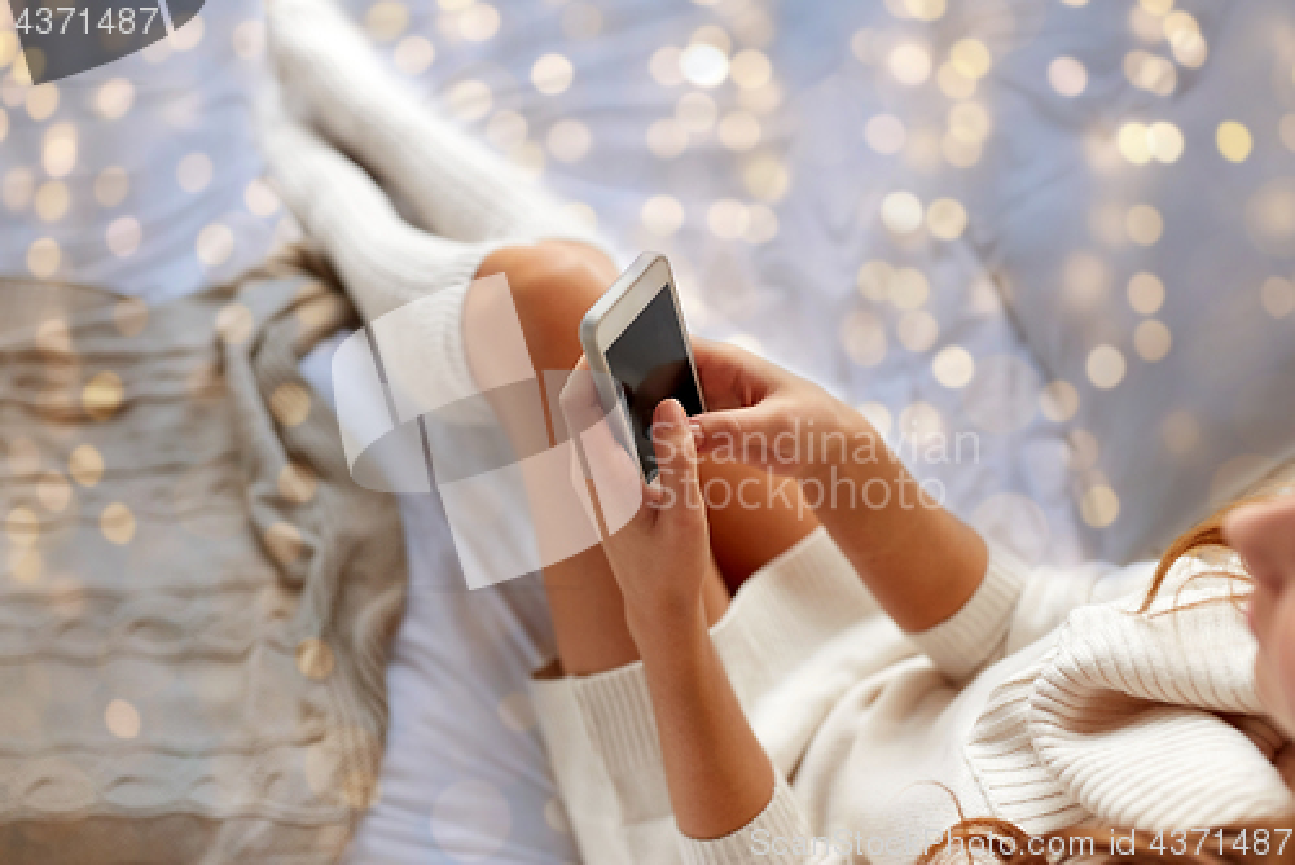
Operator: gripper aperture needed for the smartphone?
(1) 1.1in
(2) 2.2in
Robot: 2
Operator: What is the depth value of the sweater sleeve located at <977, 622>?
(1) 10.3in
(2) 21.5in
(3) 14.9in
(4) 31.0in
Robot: 4
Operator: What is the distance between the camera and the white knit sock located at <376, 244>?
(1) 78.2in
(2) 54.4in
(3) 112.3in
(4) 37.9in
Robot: 4
